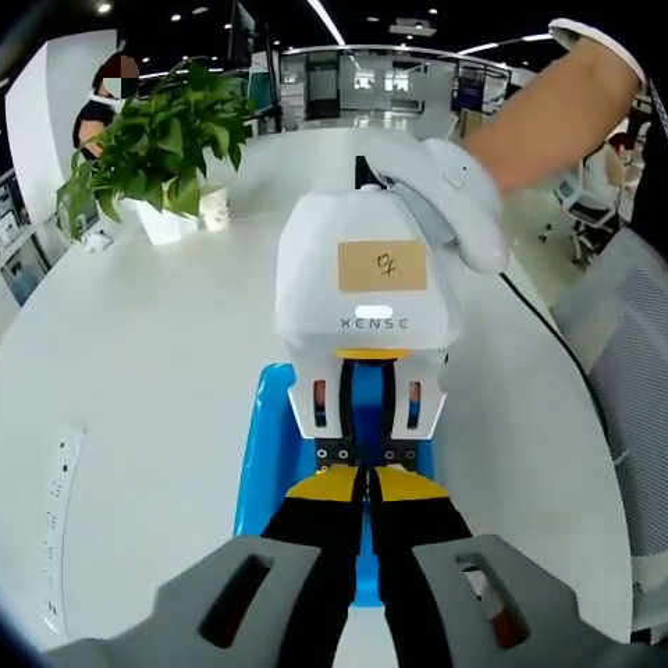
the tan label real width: 1.5 cm
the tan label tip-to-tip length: 2.6 cm
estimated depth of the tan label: 8.3 cm
